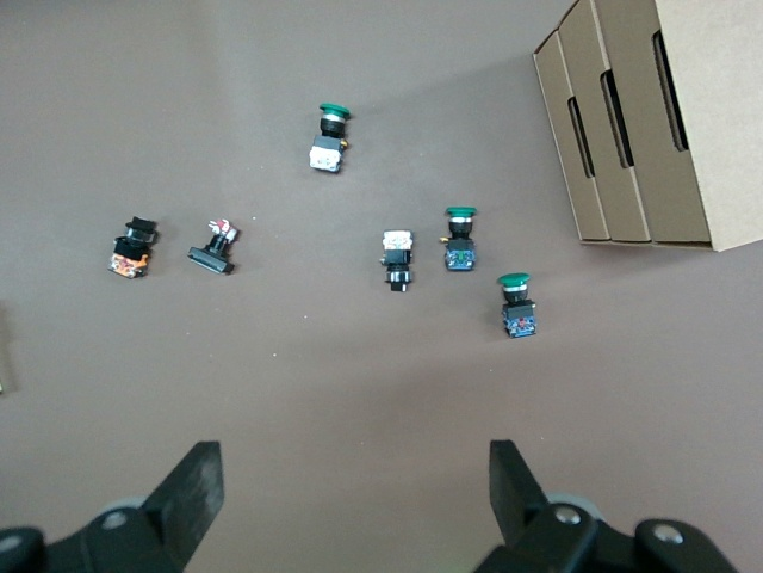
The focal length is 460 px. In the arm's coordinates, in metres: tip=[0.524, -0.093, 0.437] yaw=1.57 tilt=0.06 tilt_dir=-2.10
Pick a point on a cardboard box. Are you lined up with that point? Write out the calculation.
Cardboard box: pixel (650, 82)
Going straight down, the gripper lands at: (390, 303)
Gap right in the picture ≈ 0.214 m
Gap up in the picture ≈ 0.200 m
Picture right, in the arm's axes = (cos(yaw), sin(yaw)) = (cos(1.57), sin(1.57)) = (0.001, 1.000)
Picture up, in the arm's axes = (-sin(yaw), cos(yaw)) = (-1.000, 0.001)
Move = gap right × picture right + gap up × picture up = 0.214 × (0.001, 1.000) + 0.200 × (-1.000, 0.001) = (-0.200, 0.214) m
Goal = tip + move = (0.524, -0.093) + (-0.200, 0.214) = (0.324, 0.121) m
Distance to move = √((-0.200)² + 0.214²) = 0.293 m
Lined up (within 0.02 m)? 0.293 ≥ 0.02, so no
